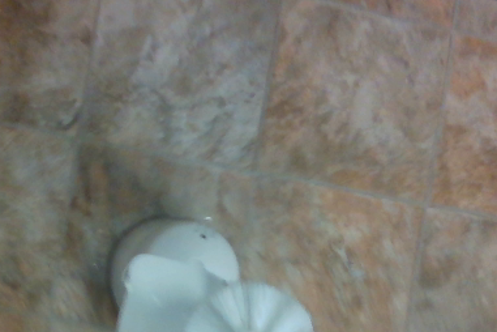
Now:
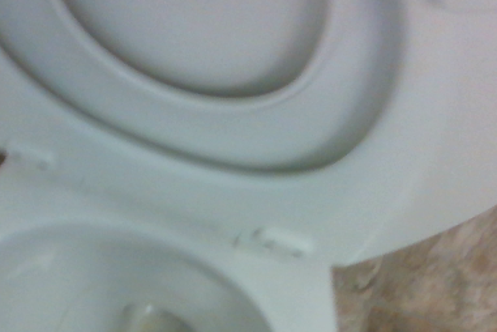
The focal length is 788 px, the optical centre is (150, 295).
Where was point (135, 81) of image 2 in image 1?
out of view
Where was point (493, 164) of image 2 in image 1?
out of view
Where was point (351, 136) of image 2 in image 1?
out of view
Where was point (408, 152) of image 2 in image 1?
out of view
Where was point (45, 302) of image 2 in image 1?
out of view
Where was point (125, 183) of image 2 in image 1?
out of view
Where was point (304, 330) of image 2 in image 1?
out of view
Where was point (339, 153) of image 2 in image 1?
out of view
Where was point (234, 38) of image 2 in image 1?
out of view
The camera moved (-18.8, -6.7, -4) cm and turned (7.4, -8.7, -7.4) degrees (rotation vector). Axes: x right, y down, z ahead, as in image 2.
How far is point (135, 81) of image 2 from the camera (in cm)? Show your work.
In image 1: out of view, so can't triangulate
Depth by eye ≈ 43.9 cm
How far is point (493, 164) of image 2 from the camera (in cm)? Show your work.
In image 1: out of view, so can't triangulate
Depth by eye ≈ 38.1 cm
